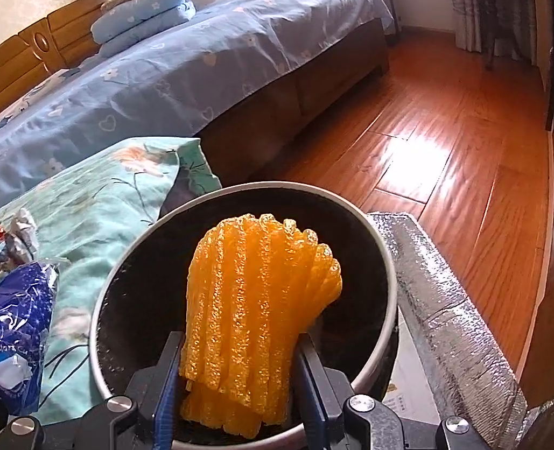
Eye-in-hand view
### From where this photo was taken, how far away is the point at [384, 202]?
around 0.88 m

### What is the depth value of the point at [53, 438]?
around 0.05 m

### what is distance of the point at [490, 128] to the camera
around 1.02 m

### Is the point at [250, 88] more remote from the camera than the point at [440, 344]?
yes

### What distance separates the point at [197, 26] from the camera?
around 0.78 m

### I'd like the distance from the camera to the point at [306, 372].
around 0.09 m

